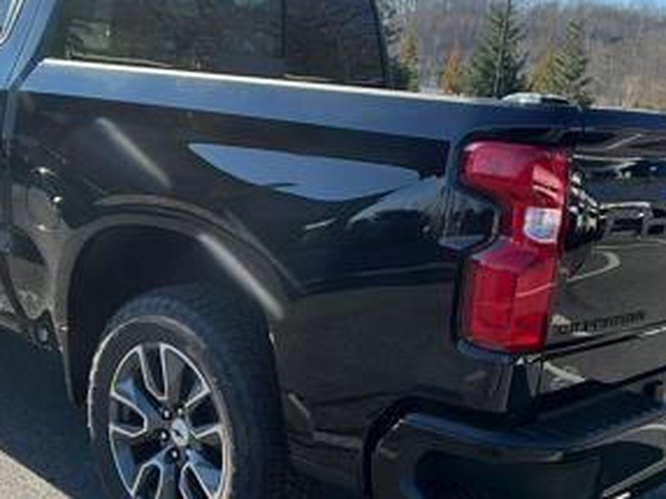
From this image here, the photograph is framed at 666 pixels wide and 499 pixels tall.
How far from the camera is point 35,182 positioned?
3183mm

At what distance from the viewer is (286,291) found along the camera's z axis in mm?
2436

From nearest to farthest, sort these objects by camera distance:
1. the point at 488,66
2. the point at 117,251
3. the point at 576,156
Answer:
1. the point at 576,156
2. the point at 117,251
3. the point at 488,66

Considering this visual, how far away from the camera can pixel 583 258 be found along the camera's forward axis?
2.16 meters

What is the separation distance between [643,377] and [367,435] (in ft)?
2.53

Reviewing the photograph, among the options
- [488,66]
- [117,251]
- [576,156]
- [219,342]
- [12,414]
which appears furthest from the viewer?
[488,66]

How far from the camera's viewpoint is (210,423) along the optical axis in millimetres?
2711

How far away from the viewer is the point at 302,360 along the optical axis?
2425mm

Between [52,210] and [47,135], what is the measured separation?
24cm

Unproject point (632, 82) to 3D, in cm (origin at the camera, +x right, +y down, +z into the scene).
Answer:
(2015, -1121, 6456)

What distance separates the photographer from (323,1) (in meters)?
4.34

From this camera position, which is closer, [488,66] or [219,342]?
[219,342]

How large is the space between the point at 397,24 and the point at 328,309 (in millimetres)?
65851

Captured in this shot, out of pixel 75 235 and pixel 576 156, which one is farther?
pixel 75 235

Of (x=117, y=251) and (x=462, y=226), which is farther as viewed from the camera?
(x=117, y=251)

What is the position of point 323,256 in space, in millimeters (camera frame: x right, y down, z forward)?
(-23, 18, 2343)

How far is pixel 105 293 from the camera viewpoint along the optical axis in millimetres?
3240

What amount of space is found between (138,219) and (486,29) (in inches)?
2368

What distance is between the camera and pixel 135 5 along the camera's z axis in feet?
11.8

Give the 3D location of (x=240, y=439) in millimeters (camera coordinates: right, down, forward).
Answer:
(-253, 519, 2563)

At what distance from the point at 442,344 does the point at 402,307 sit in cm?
13

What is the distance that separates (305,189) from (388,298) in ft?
1.20

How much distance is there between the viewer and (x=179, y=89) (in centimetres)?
271
